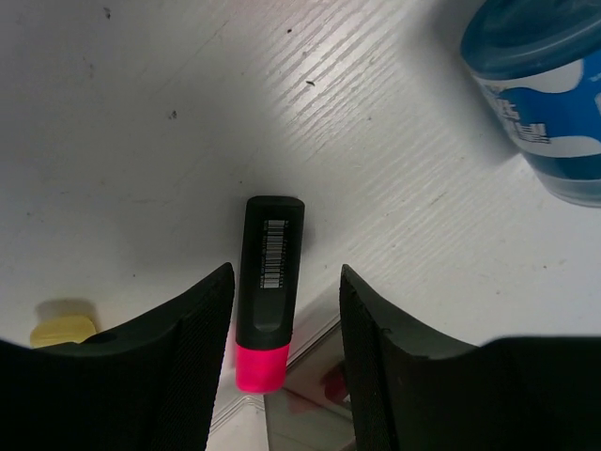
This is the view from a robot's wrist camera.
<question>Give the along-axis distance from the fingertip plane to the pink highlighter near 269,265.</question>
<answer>0.2 inches</answer>
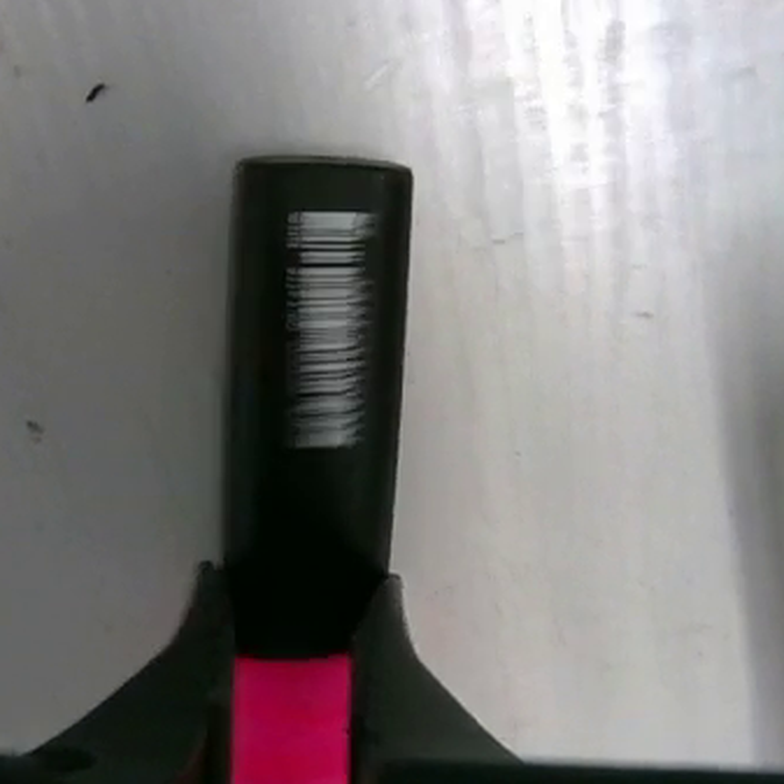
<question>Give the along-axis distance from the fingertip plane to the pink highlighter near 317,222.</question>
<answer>0.8 inches</answer>
